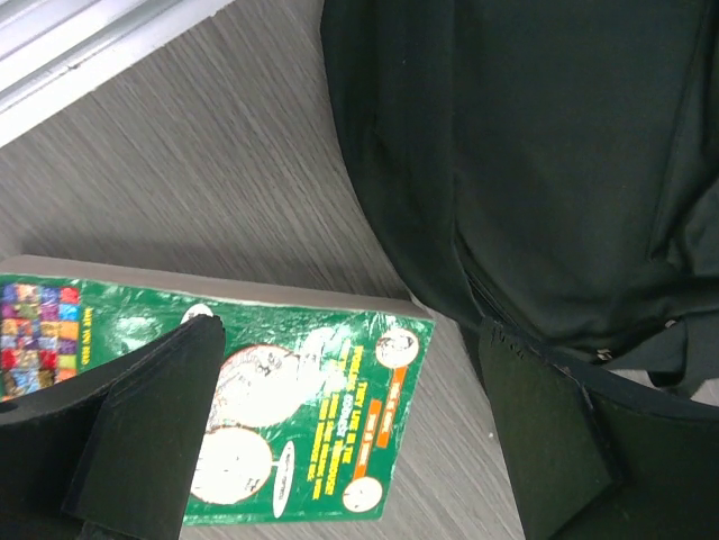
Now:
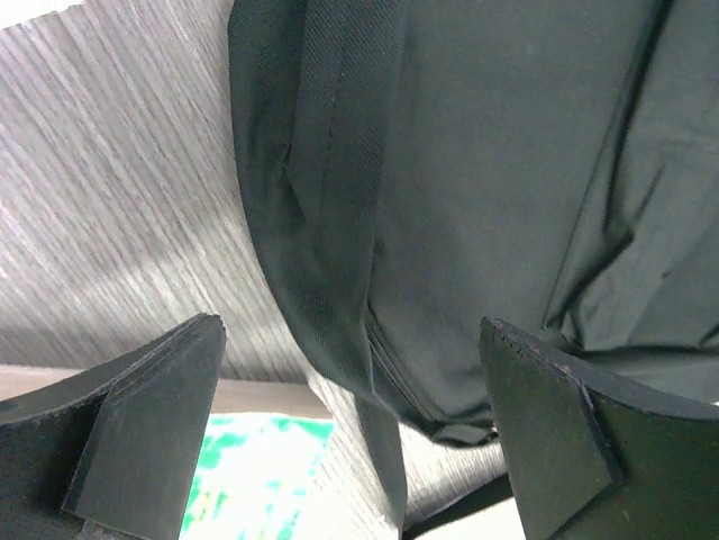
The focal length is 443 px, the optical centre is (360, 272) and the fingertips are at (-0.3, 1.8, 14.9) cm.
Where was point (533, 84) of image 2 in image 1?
[600, 20]
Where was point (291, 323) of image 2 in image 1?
[391, 257]
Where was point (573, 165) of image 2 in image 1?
[656, 88]
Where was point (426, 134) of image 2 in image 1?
[494, 83]
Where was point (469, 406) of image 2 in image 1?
[569, 331]
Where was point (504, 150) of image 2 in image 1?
[577, 85]
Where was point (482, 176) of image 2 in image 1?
[556, 112]
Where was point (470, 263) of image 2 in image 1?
[553, 197]
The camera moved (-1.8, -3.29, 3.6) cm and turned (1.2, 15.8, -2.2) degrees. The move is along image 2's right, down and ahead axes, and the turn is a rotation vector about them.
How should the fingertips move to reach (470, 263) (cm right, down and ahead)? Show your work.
Same point in image 1: (553, 197)
Lens distortion: small
Corrected for the turn = (553, 197) rotated by (-1.2, -15.8, 2.2) degrees = (422, 216)
Disparity in x = 422 - 470 = -48 px
Pixels from centre = 422 - 360 = 62 px
Depth = (focal length × move right - pixels from centre × move ahead) / disparity = (443 × (-1.8) - 62 × 3.6) / (-48) = (-797.4 - 223.2) / (-48) = -1020.6 / (-48) = 21.3 cm
Right of the camera = (x - centre x) × depth / focal length = (470 - 360) × 21.3 / 443 = 5.3 cm
Down from the camera = (y - centre y) × depth / focal length = (263 - 272) × 21.3 / 443 = -0.4 cm
Offset = (right, down, depth) - fingertips = (5.3, -0.4, 21.3) - (-0.3, 1.8, 14.9) = (5.6, -2.2, 6.4) cm
Between the fingers? no
